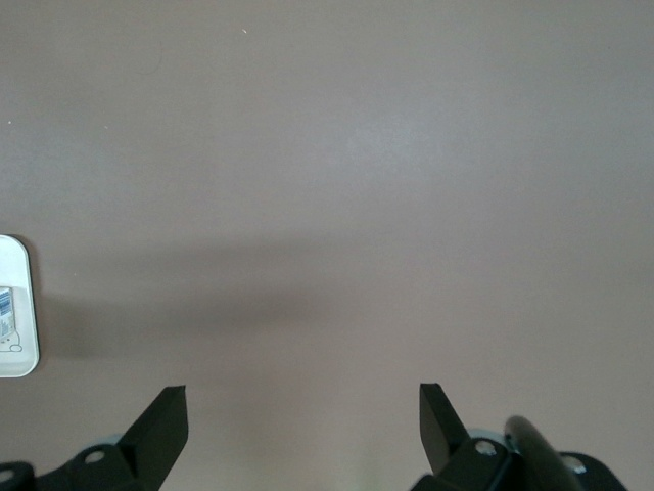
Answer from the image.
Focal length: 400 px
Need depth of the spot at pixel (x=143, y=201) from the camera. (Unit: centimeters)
Maybe 57.8 centimeters.
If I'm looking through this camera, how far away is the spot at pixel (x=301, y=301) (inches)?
It's roughly 23.7 inches from the lens.
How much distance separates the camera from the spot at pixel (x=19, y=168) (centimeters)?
Estimated at 56.9 centimeters.
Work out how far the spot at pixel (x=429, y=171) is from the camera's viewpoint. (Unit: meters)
It's about 0.574 meters away.
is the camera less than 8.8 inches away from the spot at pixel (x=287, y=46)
No
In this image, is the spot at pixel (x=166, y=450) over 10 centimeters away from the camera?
Yes
